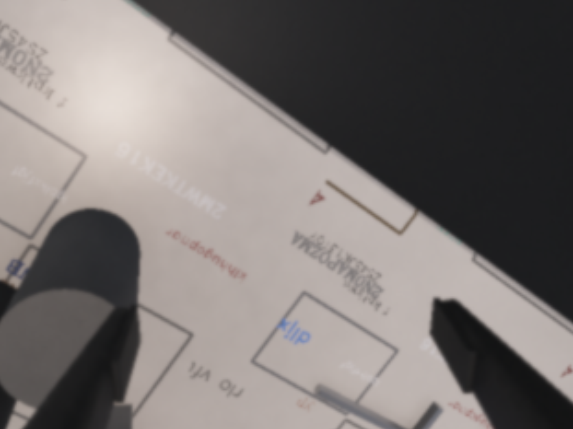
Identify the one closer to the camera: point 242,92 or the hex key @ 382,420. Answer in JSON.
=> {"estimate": "point 242,92"}
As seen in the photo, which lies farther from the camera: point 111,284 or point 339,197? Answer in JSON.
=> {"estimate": "point 339,197"}
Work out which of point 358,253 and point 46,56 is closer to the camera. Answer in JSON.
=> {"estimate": "point 46,56"}
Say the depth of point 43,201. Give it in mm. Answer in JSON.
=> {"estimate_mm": 233}
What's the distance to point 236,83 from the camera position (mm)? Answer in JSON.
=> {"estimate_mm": 237}
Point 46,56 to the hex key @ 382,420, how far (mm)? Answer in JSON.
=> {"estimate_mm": 243}
